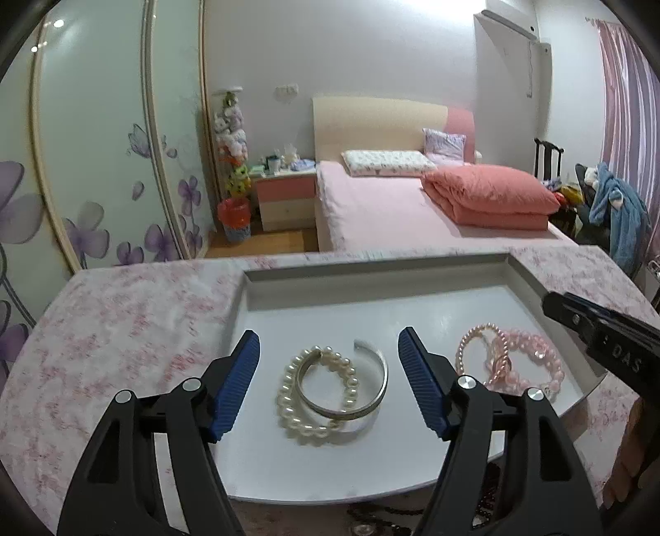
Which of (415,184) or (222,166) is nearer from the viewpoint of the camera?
(415,184)

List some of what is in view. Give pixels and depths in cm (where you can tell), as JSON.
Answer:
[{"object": "white pearl bracelet", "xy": [289, 406]}, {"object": "silver cuff bangle", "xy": [373, 396]}, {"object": "white tray", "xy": [413, 307], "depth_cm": 24.4}]

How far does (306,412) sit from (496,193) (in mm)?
1212

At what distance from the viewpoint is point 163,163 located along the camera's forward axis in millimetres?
1104

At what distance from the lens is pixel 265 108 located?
170.0cm

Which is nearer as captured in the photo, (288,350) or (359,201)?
(288,350)

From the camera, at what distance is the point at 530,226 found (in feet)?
3.37

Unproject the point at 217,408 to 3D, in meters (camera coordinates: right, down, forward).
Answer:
(-0.033, 0.042, 0.062)

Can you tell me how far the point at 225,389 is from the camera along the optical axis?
7.1 cm

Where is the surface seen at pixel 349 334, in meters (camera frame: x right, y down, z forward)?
(0.018, 0.059, 0.221)

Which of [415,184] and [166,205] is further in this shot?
[415,184]

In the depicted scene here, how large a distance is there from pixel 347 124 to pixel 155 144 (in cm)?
140.9

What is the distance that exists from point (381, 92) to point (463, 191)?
131.4 cm

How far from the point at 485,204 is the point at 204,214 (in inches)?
72.93

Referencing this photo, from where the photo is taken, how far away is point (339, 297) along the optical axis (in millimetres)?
256

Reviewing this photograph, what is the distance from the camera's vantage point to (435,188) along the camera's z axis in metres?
1.29

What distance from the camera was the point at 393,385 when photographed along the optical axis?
176mm

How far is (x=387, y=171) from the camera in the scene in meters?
1.61
